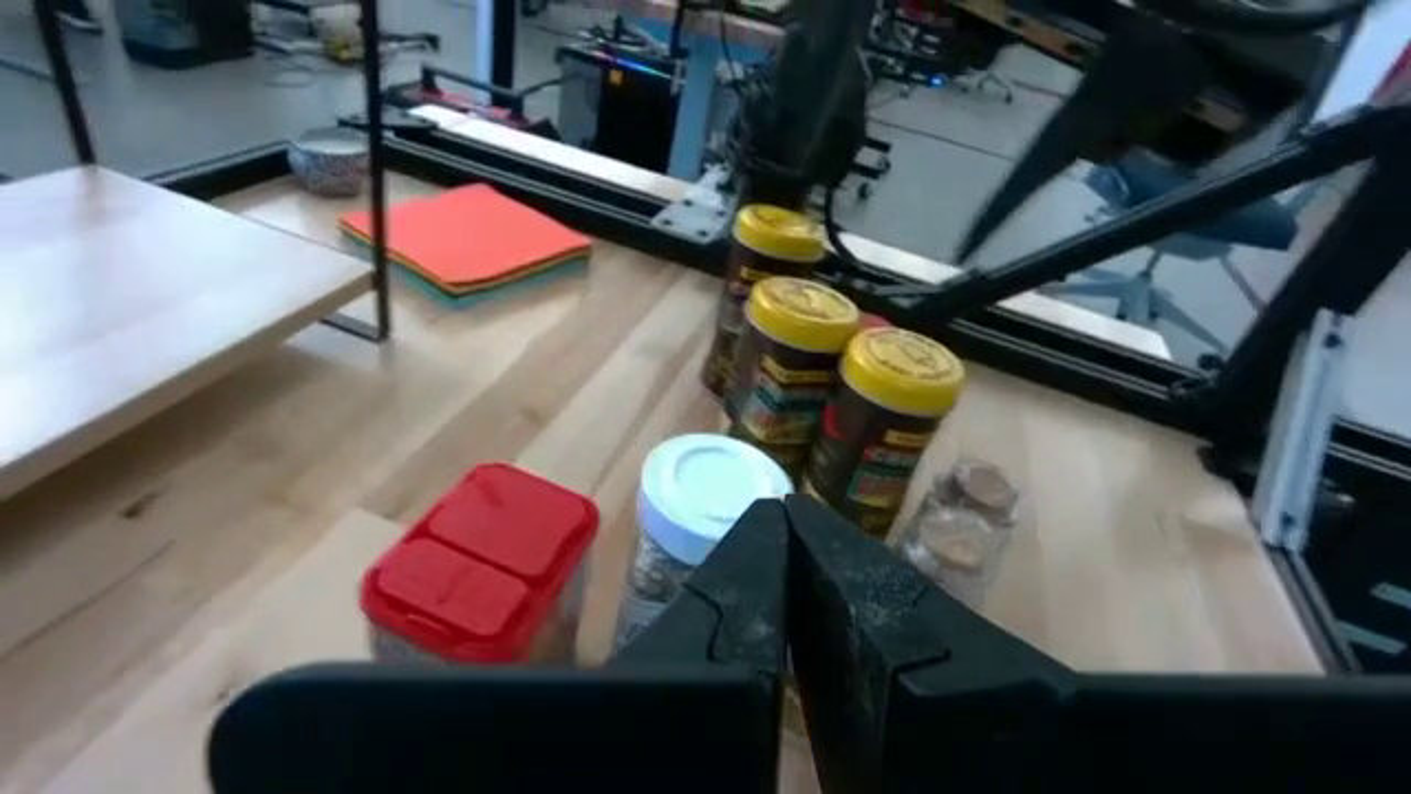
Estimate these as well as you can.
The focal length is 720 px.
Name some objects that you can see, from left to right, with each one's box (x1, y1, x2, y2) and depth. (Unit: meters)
- wooden shelf: [0, 168, 370, 498]; 0.322 m
- patterned bowl: [287, 128, 368, 196]; 0.531 m
- red-lidded container: [362, 463, 600, 664]; 0.198 m
- black computer tower: [556, 44, 679, 172]; 2.322 m
- white-lidded jar: [615, 434, 791, 648]; 0.204 m
- brown jar with yellow lid: [728, 276, 860, 476]; 0.305 m
- brown jar with yellow lid: [800, 326, 966, 538]; 0.280 m
- glass jar with cork: [895, 459, 1021, 609]; 0.286 m

